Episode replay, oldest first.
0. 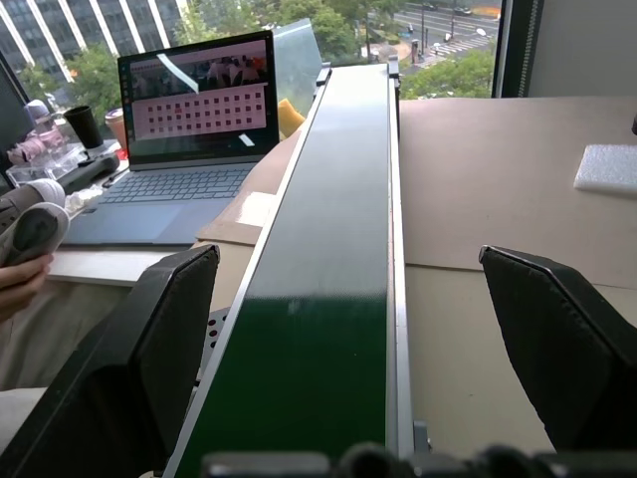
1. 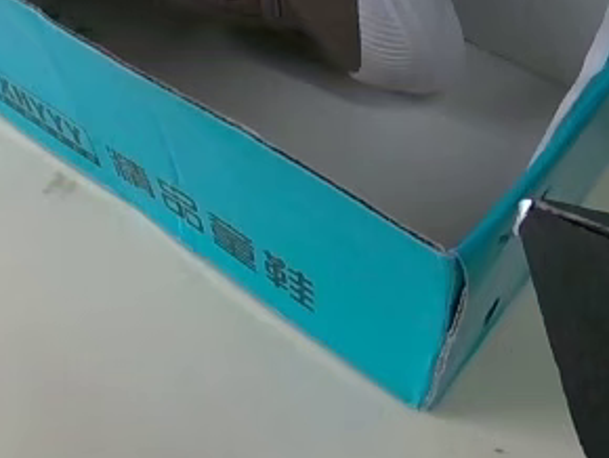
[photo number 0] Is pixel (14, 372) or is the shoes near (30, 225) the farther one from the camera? pixel (14, 372)
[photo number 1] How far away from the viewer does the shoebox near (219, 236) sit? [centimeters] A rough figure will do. 23
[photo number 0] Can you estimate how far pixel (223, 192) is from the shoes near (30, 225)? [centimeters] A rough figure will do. 26
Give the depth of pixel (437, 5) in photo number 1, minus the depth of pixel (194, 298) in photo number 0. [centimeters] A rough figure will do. 15
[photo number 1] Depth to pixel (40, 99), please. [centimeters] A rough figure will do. 25
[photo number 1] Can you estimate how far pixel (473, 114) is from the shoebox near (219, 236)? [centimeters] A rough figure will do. 10
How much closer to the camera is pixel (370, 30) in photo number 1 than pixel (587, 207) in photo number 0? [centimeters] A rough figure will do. 10
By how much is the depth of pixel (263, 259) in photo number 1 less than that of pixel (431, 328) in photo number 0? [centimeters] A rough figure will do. 4
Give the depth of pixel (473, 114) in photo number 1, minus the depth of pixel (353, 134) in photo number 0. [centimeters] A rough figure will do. -6
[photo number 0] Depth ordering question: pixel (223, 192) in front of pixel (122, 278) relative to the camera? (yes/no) No
